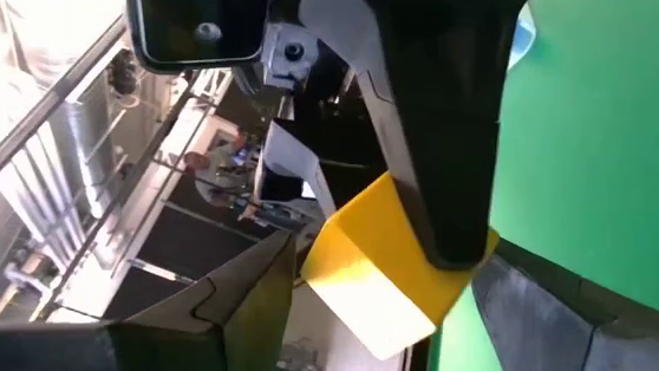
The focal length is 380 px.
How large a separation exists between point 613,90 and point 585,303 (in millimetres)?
302

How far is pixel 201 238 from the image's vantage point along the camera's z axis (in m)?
3.659

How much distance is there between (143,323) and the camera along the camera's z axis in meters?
0.058

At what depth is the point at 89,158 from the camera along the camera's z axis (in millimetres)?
3834

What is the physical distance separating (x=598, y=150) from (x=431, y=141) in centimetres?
26.6

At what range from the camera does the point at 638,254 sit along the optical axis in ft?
0.717

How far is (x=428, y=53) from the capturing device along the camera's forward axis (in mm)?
92

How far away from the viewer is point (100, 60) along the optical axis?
3638 mm

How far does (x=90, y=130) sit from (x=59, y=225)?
36.45 inches

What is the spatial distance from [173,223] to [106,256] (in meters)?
0.711

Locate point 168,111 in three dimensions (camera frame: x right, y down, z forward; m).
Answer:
(-1.824, -0.840, 4.438)

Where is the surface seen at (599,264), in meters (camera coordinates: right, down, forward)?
(0.177, 0.052, 0.239)

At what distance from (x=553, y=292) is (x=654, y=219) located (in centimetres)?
21.7

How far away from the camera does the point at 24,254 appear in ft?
11.238

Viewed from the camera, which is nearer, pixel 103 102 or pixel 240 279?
pixel 240 279

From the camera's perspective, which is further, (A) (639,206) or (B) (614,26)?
(B) (614,26)

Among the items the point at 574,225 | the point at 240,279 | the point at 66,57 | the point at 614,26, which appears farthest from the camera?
the point at 66,57

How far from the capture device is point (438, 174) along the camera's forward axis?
82 mm

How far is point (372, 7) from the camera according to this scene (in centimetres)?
8.6

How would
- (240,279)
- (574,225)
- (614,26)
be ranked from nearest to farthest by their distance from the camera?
1. (240,279)
2. (574,225)
3. (614,26)

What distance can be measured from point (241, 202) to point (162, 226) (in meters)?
0.753

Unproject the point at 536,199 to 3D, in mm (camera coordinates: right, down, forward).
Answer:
(178, 12, 317)
